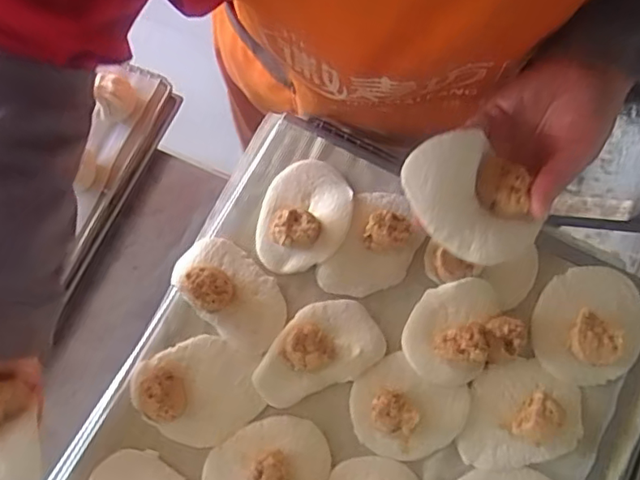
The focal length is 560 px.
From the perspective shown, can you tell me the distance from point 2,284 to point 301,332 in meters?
0.232

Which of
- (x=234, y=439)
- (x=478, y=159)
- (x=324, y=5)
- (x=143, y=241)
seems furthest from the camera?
(x=143, y=241)

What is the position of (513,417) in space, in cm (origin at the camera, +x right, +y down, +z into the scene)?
(16.1, 14.8, 46.6)

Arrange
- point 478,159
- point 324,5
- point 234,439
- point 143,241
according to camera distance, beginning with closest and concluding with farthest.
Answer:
point 324,5 < point 478,159 < point 234,439 < point 143,241

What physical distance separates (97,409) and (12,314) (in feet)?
0.486

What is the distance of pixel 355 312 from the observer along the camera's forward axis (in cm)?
50.4

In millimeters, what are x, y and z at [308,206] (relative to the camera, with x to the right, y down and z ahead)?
(-11, -32, 528)

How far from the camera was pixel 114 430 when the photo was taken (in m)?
0.491

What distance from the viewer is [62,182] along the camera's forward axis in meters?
0.422

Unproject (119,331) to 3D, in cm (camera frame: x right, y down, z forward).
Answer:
(-23.3, 10.6, 65.0)

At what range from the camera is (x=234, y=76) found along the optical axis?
0.634 m

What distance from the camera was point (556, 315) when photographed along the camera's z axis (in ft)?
1.644

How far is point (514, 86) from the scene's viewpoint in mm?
399

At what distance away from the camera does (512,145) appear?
404 millimetres

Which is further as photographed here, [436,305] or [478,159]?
[436,305]

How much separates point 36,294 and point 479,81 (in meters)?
0.372

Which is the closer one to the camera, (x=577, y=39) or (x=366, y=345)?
(x=577, y=39)

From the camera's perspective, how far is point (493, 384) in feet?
1.582

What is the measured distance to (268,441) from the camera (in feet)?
1.563

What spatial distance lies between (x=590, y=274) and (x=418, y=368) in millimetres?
180

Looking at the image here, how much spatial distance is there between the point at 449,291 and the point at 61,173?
1.100 feet

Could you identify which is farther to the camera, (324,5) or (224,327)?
(224,327)

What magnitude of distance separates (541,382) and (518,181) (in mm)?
204
